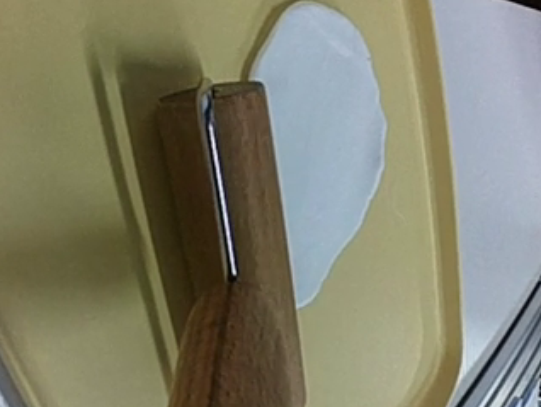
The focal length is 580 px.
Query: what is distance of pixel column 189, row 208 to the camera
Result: Around 14.7 cm.
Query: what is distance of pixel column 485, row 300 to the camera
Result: Around 36.8 cm.
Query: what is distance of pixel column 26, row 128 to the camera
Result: Around 12.9 cm.
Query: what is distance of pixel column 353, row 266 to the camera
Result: Around 23.7 cm.
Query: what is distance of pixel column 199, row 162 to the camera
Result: Around 14.0 cm.
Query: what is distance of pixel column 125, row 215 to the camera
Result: Around 15.4 cm.
